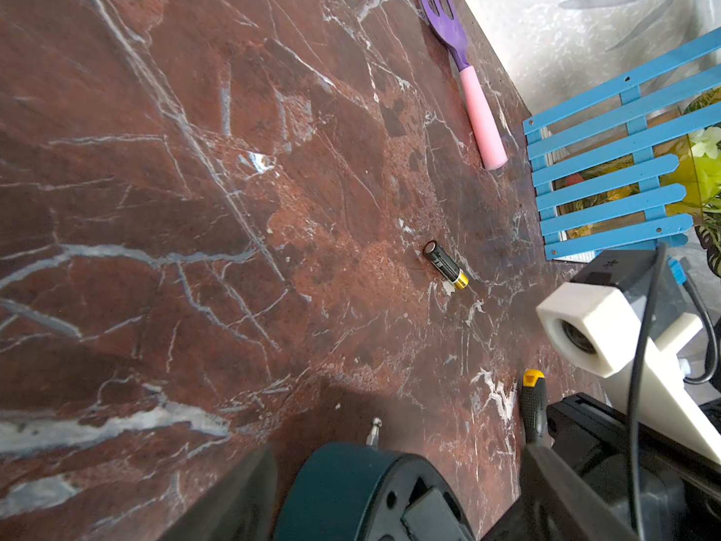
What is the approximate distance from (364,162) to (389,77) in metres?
0.089

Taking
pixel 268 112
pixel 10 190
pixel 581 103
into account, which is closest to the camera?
pixel 10 190

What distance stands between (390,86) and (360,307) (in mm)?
173

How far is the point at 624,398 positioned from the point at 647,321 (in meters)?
0.049

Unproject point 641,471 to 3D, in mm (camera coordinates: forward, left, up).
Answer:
(122, -115, -77)

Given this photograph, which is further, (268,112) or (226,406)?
(268,112)

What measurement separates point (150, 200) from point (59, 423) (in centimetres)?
7.4

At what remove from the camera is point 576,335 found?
13.4 centimetres

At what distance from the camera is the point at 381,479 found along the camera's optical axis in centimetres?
12.4

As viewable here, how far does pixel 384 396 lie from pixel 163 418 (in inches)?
4.56

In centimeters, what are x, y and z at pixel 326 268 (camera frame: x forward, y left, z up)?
(19.0, 1.8, 0.1)

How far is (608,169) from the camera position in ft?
1.479

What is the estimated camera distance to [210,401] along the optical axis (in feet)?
0.453

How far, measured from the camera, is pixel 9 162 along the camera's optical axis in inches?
4.50

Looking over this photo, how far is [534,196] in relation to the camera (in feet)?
1.605

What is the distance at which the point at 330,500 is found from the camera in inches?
5.07

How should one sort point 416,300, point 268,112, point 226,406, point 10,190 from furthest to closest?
point 416,300 > point 268,112 > point 226,406 > point 10,190

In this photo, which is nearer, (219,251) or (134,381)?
(134,381)

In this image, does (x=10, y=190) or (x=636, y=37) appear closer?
(x=10, y=190)

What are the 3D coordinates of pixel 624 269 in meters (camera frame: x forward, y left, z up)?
(0.127, -0.110, 0.001)

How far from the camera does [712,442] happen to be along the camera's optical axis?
11.7 centimetres

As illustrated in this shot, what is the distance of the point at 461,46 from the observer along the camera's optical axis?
13.84 inches

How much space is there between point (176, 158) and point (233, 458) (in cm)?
11.8
